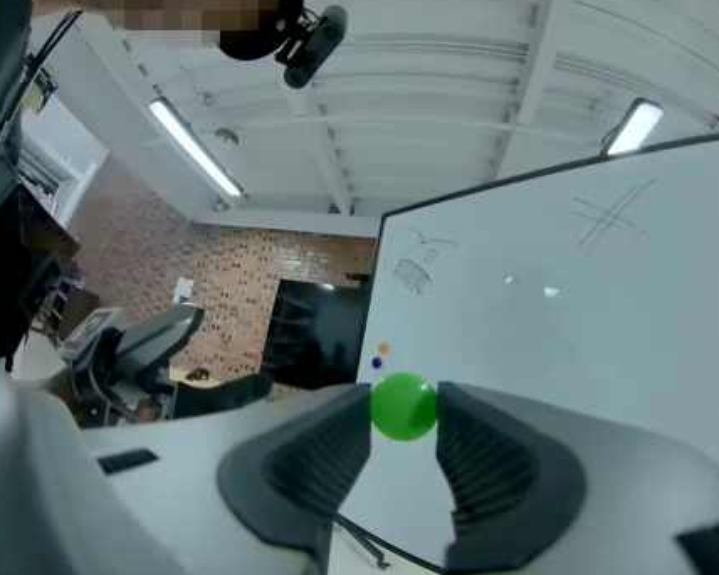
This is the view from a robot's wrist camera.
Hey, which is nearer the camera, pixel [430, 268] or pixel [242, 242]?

pixel [430, 268]

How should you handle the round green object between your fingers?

Hold it gently but firmly.

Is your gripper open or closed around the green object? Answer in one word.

Closed

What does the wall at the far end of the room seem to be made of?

It seems to be made of brick.

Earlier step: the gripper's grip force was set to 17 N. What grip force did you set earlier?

I set the grip force to 17 N.

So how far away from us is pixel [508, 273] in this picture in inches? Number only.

18.1

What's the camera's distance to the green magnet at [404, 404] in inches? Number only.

4.1

